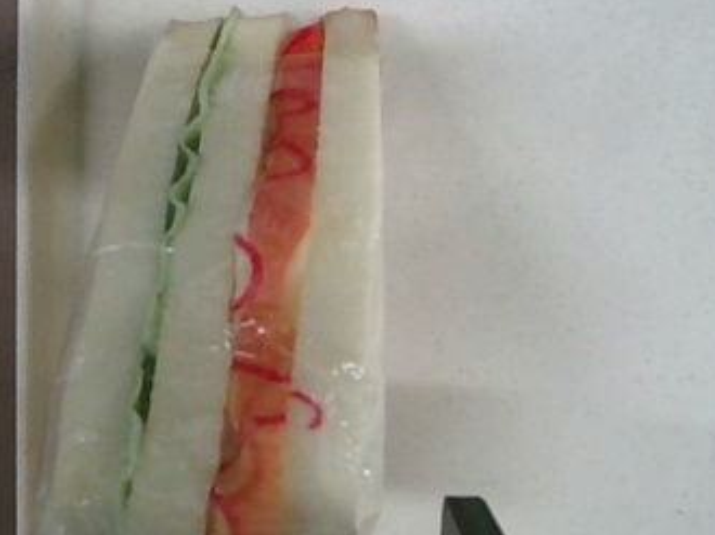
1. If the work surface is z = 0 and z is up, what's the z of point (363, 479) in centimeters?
around 8.6cm
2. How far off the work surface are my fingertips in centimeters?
around 4.9cm
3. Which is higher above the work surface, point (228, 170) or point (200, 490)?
point (200, 490)
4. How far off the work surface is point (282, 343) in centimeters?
around 7.3cm
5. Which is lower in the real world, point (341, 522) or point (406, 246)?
point (406, 246)
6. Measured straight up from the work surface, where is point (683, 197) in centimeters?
around 0.0cm
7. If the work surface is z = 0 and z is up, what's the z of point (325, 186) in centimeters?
around 4.9cm
